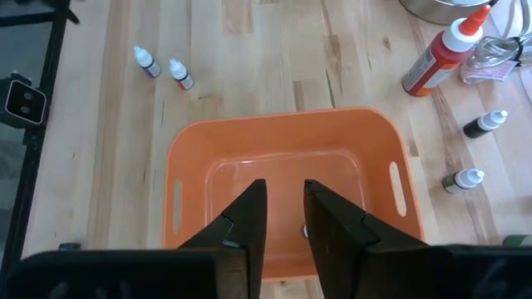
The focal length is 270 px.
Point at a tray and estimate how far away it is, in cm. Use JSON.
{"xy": [283, 145], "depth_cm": 29.4}
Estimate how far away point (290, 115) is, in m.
0.242
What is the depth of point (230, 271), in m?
0.042
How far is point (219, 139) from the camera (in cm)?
27.3
